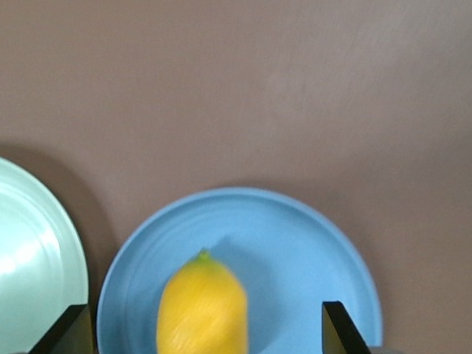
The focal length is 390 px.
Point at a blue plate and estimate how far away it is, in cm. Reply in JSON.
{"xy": [293, 259], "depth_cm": 28.1}
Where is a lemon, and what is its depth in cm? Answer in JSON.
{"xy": [203, 340], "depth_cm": 23.9}
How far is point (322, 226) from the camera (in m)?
0.271
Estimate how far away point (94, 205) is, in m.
0.302
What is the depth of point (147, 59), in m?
0.299
